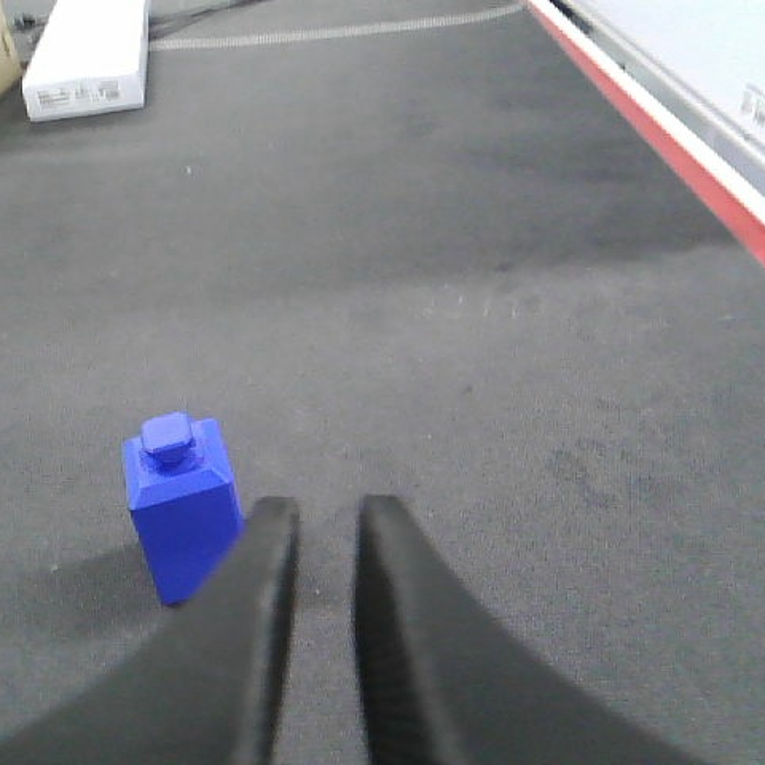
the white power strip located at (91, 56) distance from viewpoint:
99.4cm
